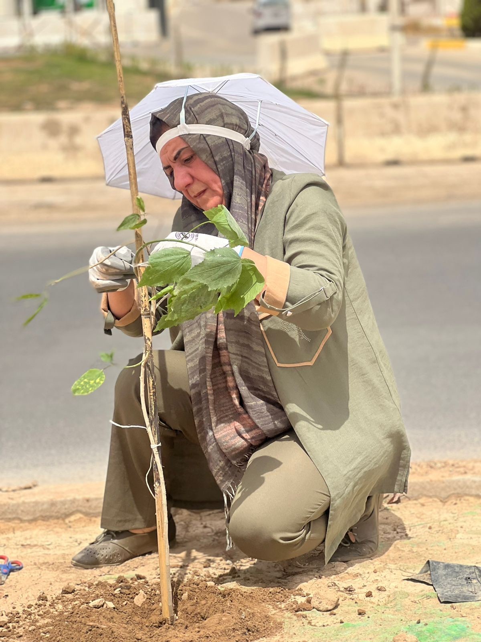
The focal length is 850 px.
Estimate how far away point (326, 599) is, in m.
2.439
